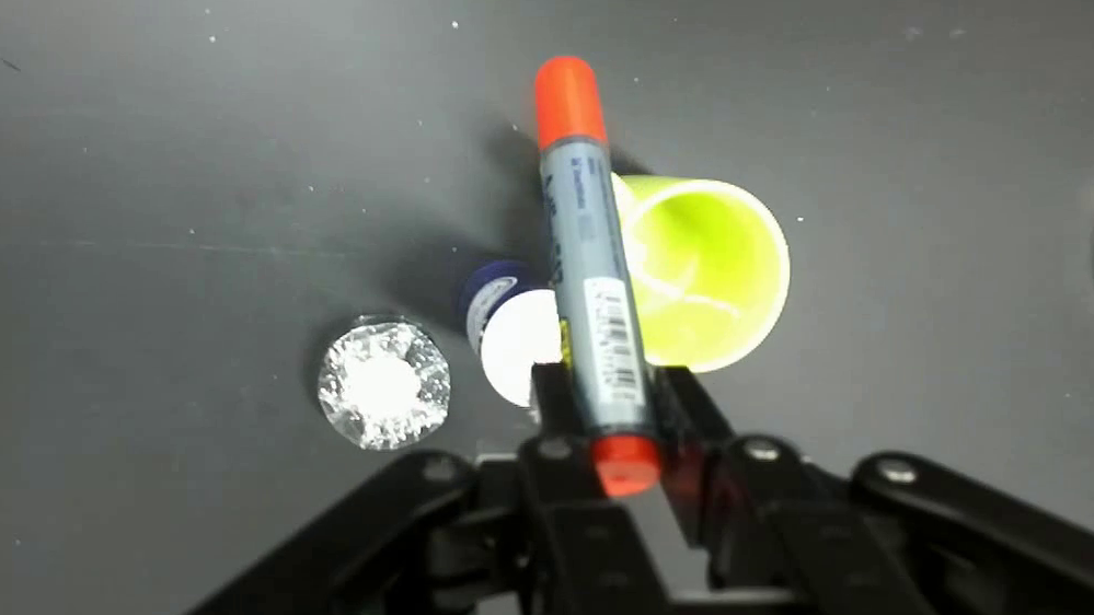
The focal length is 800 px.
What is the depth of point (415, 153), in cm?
42.5
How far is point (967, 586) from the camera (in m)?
0.111
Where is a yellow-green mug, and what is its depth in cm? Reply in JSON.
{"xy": [703, 236], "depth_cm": 41.8}
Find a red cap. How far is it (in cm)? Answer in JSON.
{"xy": [567, 91], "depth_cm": 20.9}
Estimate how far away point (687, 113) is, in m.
0.439
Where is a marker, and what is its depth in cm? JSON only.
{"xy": [601, 340], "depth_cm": 16.7}
